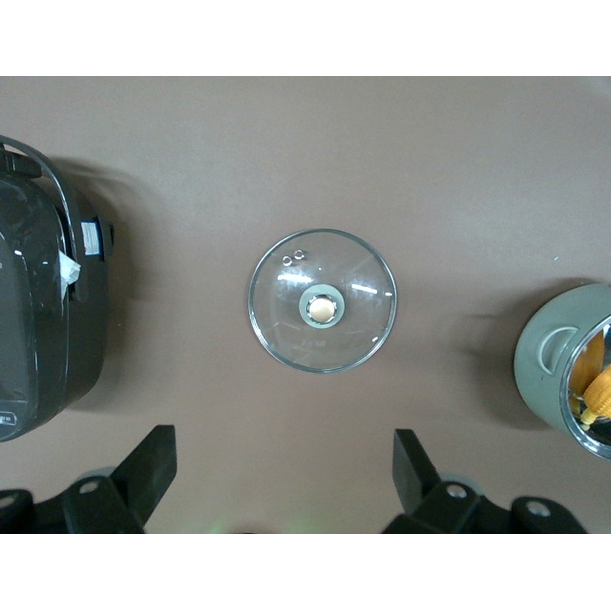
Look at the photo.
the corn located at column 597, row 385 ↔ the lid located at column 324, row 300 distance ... 43.7 cm
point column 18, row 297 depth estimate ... 43.4 cm
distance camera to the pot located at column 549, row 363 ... 50.6 cm
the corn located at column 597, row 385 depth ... 56.0 cm
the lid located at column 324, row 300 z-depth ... 55.6 cm
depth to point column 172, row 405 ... 64.3 cm
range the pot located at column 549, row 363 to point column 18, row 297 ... 68.5 cm
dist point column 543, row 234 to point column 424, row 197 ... 20.2 cm
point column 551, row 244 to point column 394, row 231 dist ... 25.4 cm
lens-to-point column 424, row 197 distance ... 57.6 cm
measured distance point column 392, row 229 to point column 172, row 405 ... 47.8 cm
